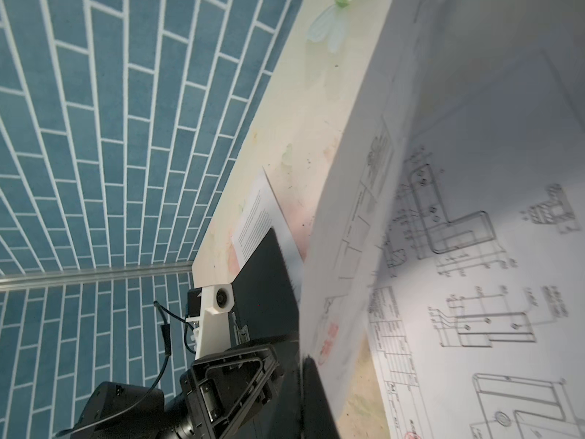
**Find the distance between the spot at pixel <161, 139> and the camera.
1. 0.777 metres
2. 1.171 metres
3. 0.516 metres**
3.

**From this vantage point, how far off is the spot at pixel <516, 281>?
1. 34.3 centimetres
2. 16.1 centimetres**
2.

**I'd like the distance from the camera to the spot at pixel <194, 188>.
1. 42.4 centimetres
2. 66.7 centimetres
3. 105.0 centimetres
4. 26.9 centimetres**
2.

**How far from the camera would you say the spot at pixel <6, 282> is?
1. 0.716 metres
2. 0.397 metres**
1.

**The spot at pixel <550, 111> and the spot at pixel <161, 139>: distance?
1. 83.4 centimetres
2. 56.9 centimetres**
2.

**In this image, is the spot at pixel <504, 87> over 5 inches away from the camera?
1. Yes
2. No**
1.

